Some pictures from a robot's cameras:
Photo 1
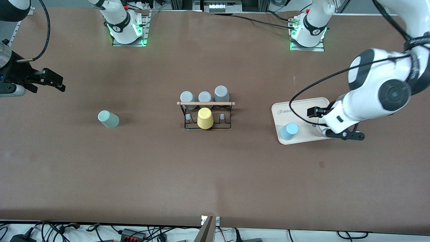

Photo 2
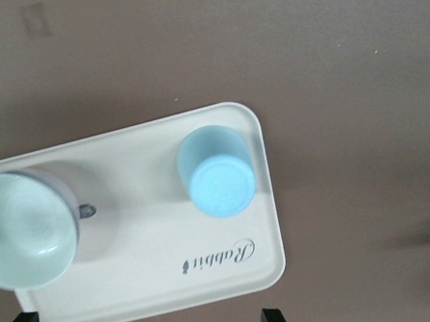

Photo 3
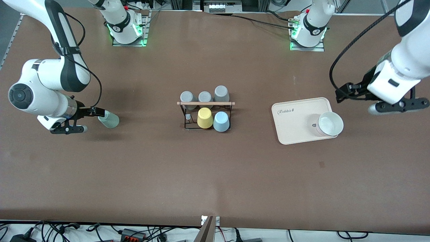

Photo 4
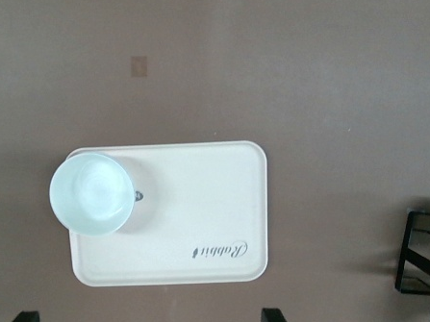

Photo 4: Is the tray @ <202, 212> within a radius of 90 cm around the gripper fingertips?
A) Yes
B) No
A
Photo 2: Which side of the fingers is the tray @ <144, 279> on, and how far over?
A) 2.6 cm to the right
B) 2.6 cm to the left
B
